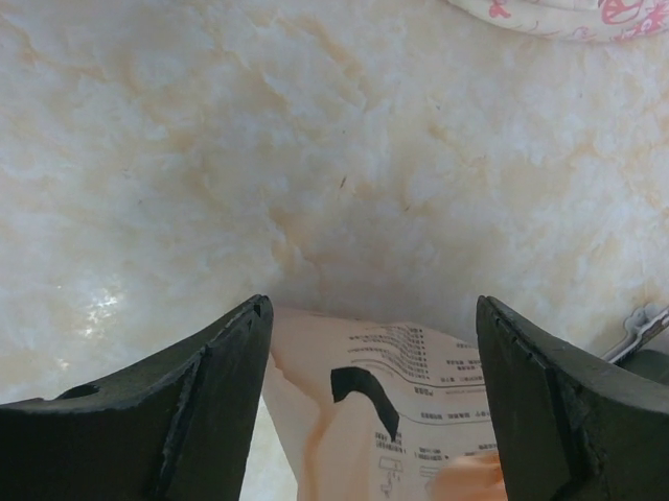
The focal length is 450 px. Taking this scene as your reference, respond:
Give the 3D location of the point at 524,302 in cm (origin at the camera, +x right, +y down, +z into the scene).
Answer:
(17.6, 4.8, 40.3)

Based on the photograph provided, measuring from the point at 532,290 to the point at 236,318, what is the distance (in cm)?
35.2

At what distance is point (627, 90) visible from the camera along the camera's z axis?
15.27 inches

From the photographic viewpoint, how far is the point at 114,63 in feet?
0.85

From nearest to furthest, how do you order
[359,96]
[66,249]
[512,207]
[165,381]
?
[165,381], [66,249], [359,96], [512,207]

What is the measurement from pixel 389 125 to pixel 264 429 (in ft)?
0.80

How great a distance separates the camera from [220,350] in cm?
10.2

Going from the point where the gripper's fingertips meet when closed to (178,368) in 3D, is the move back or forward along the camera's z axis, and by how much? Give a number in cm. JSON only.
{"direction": "back", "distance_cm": 6.0}

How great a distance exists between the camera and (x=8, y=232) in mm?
262

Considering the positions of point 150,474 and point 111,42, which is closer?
point 150,474

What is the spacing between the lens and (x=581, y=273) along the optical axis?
1.379 feet

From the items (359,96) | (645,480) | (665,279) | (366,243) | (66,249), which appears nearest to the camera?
(645,480)

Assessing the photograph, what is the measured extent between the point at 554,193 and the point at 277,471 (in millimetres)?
329

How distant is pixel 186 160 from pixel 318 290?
12.5 cm

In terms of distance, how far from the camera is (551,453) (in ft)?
0.28

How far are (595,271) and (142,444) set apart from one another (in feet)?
1.51

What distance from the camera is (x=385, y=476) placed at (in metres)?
0.23

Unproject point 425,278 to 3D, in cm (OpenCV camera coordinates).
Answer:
(7.4, 2.2, 36.1)

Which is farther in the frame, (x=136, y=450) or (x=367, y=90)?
(x=367, y=90)

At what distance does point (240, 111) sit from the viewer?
286 mm

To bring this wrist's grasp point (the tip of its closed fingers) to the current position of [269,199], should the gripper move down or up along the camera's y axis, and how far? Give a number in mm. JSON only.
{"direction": "up", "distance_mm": 53}

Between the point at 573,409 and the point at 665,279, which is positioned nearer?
the point at 573,409

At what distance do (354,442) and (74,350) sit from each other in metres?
0.18

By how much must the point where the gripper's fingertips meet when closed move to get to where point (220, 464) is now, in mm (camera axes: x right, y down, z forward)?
(-39, 29, -45)

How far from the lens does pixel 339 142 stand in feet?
1.02

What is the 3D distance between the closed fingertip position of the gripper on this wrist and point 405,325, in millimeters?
211

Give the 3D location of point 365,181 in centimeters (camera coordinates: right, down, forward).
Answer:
(2.3, -5.0, 32.4)
